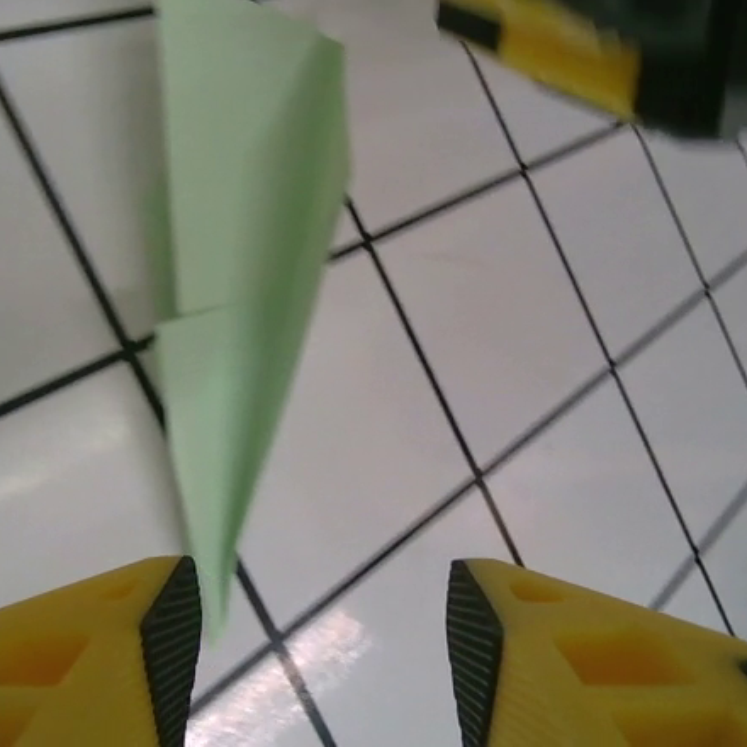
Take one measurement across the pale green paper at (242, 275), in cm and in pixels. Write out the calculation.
Real size ≈ 20.2 cm
Edge pixels: (220, 629), (259, 5)
Size in the image = √((259 - 220)² + (629 - 5)²) = 625 px
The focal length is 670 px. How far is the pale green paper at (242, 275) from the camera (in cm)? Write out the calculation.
Distance = focal length · real size / size in the image = 670 · 20.2 / 625 = 21.7 cm
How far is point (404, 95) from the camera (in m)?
0.275
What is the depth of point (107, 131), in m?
0.208
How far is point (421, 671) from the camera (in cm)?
23.0
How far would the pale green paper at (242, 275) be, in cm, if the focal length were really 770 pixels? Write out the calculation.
Distance = focal length · real size / size in the image = 770 · 20.2 / 625 = 24.9 cm
